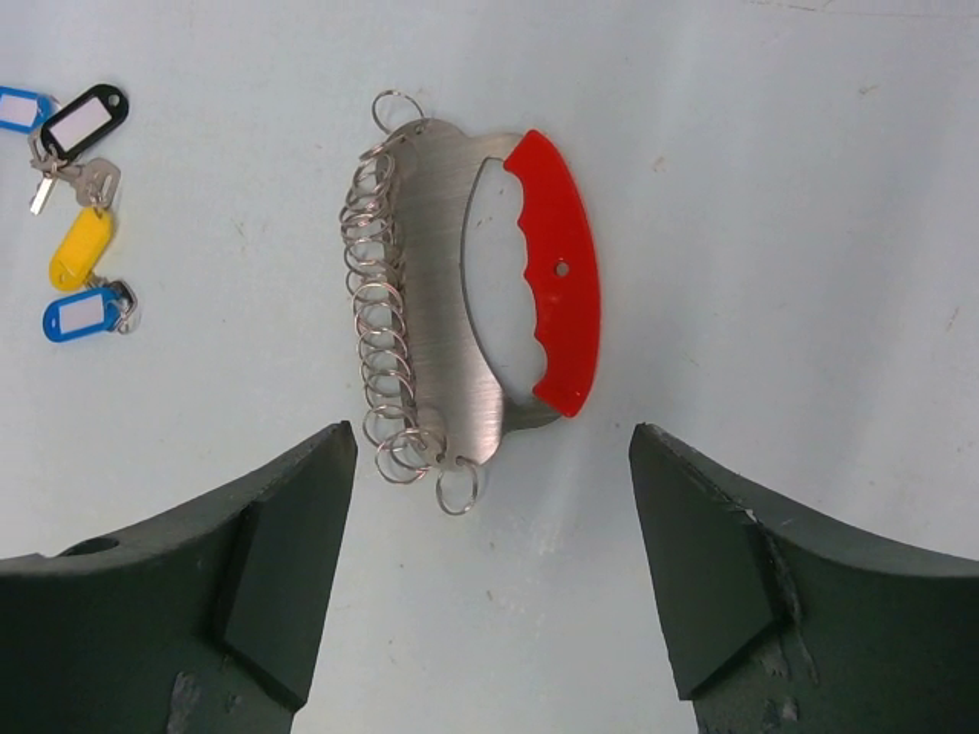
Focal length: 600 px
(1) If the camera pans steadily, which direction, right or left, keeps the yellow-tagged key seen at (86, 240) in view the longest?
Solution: Left
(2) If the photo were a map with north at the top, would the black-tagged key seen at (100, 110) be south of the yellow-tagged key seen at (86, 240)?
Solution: No
